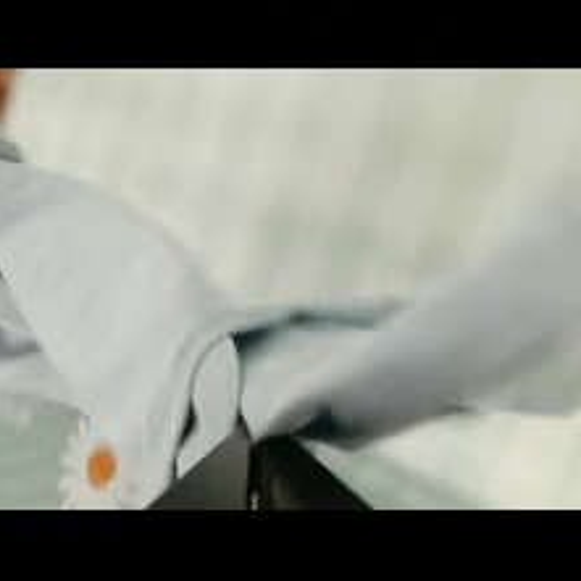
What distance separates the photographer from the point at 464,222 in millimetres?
454

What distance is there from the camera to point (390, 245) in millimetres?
476

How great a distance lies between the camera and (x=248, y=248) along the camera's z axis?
1.752ft

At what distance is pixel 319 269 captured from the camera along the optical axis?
0.500 meters

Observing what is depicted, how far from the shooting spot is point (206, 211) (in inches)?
22.12

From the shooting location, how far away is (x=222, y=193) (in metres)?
0.557

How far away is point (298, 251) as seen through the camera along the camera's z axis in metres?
0.512

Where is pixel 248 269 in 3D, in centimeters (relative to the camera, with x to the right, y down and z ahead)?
(-3.7, -1.8, 53.0)

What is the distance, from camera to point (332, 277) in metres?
0.494

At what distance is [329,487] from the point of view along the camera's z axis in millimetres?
144

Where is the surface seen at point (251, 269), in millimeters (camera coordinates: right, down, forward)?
(-35, -18, 529)

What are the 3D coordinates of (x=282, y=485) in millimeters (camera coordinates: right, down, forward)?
(-2, 50, 151)
